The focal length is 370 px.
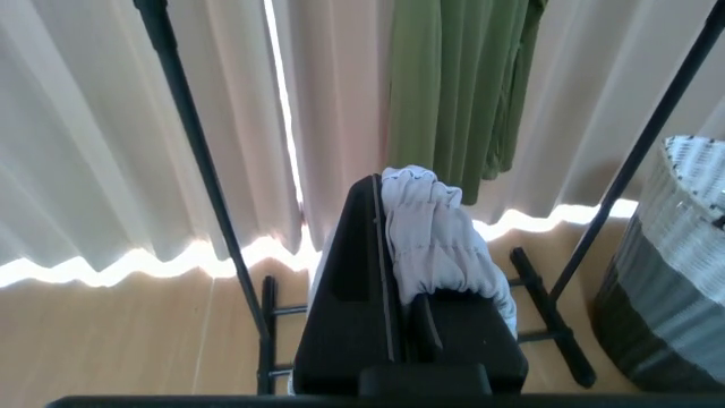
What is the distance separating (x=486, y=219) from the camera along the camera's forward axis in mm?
1126

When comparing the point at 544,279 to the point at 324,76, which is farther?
the point at 544,279

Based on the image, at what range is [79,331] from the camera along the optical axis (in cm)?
96.5

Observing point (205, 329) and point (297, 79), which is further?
point (205, 329)

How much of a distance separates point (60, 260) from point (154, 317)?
11.87 inches

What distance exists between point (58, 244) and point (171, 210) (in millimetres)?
322

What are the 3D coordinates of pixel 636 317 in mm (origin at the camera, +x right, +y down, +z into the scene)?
(600, 250, 786)

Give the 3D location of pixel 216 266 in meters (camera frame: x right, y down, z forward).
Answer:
(-0.420, 0.190, 1.082)

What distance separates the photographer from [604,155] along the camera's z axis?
98.3cm

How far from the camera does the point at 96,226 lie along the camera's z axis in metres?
0.93

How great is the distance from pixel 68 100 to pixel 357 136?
56.7 centimetres

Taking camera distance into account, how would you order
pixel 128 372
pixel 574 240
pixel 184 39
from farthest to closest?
pixel 574 240 > pixel 128 372 > pixel 184 39

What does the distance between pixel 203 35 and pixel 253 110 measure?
6.24 inches

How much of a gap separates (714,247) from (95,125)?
112.7cm

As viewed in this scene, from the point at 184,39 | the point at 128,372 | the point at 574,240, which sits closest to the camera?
the point at 184,39

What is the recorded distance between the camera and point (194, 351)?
0.92 m

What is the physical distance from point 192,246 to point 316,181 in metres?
0.46

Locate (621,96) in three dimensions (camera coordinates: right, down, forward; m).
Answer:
(0.621, -0.250, 0.863)

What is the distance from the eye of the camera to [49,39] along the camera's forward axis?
61.9cm

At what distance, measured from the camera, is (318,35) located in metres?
0.67

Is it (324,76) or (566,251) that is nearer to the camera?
(324,76)

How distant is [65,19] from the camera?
0.60 m

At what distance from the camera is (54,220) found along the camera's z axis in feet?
2.91
